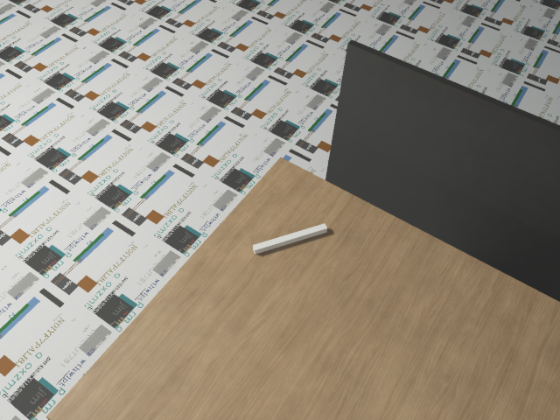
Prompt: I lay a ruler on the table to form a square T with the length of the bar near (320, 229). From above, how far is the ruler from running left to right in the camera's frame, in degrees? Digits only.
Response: 67

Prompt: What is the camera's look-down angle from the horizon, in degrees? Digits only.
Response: 54

